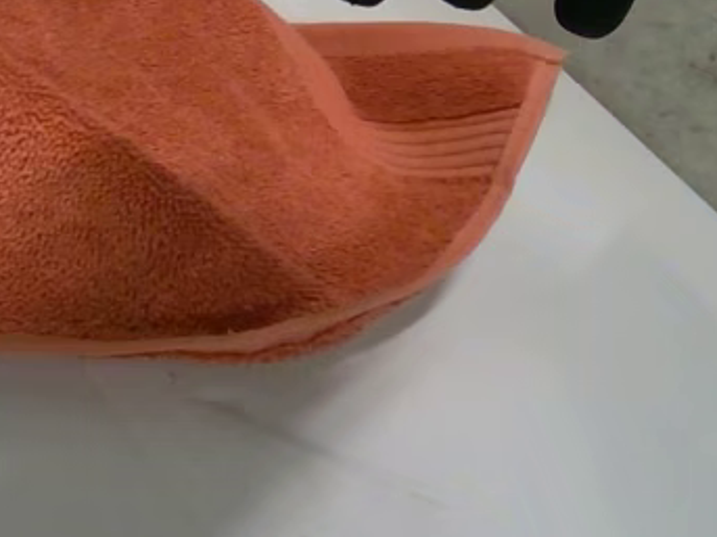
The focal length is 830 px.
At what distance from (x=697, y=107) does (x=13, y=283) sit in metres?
0.554

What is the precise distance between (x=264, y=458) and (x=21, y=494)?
66mm

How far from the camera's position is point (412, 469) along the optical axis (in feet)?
0.813

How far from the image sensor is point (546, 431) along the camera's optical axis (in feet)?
0.990

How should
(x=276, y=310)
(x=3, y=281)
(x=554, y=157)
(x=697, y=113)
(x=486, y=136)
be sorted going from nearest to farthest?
(x=3, y=281)
(x=276, y=310)
(x=486, y=136)
(x=554, y=157)
(x=697, y=113)

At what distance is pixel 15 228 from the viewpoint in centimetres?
20.7

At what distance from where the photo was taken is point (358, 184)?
313 mm

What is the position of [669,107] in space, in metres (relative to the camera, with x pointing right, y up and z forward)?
(0.226, 0.119, 0.637)

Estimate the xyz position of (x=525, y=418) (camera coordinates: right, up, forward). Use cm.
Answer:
(5.7, -5.2, 29.9)

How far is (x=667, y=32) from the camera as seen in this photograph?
2.046 ft

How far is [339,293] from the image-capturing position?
26.3 centimetres

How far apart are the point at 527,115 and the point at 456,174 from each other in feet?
0.107

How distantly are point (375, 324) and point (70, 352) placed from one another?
0.112m

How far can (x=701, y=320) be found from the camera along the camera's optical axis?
46.1 centimetres

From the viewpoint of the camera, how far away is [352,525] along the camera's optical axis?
0.220 meters

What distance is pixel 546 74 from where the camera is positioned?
1.036ft

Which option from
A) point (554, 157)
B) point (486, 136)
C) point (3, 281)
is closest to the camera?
point (3, 281)

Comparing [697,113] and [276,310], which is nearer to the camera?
[276,310]

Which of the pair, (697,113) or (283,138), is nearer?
(283,138)

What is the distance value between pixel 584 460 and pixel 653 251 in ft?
0.714

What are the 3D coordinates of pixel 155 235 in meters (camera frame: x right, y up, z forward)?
(-0.059, 0.010, 0.234)

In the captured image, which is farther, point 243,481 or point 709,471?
point 709,471

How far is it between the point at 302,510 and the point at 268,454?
0.016 meters
